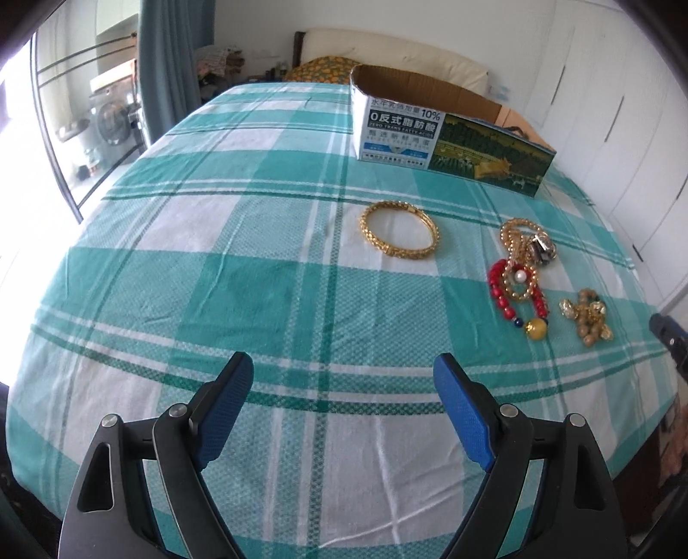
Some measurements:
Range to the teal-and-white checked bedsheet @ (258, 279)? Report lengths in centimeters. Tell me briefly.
From the viewpoint of this photo, the teal-and-white checked bedsheet @ (258, 279) is 16 cm away.
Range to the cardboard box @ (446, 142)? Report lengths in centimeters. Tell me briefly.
From the viewpoint of this photo, the cardboard box @ (446, 142) is 25 cm away.
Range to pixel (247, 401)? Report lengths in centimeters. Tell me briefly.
From the viewpoint of this photo, pixel (247, 401) is 12 cm away.
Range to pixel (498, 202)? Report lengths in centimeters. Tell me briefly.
From the viewpoint of this photo, pixel (498, 202) is 27 cm away.
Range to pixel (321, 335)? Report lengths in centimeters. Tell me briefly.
From the viewpoint of this photo, pixel (321, 335) is 15 cm away.
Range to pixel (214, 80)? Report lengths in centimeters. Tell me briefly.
From the viewpoint of this photo, pixel (214, 80) is 139 cm away.
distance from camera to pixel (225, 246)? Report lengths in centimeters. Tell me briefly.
Measured from the camera, pixel (225, 246) is 18 cm away.
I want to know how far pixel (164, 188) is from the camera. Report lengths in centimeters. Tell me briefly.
The depth of pixel (164, 188) is 22 cm.
